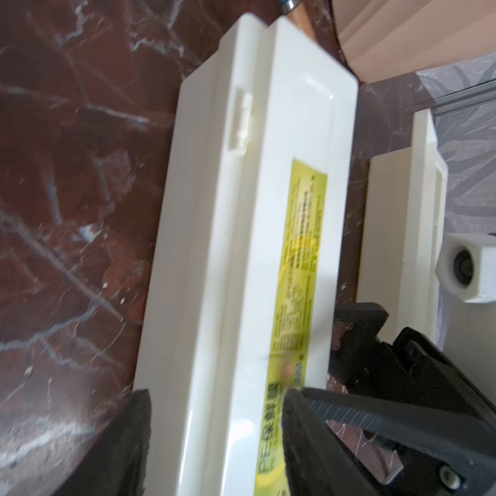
- fingertip plane to the yellow-green label: 0.10 m
- end effector lateral offset to the yellow-green label: 0.05 m right
- the yellow-green label vertical misalignment, end effector frame: 0.05 m up
